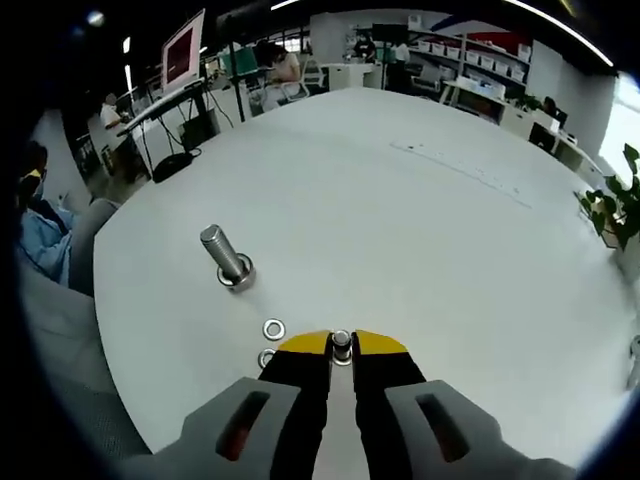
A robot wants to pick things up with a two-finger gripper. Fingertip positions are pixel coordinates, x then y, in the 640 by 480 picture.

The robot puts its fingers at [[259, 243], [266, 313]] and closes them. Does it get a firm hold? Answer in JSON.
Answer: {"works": false, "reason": "misses"}

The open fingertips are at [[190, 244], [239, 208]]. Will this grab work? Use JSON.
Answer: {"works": false, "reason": "misses"}

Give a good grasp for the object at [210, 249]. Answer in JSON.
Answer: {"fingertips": [[197, 271], [255, 241]]}

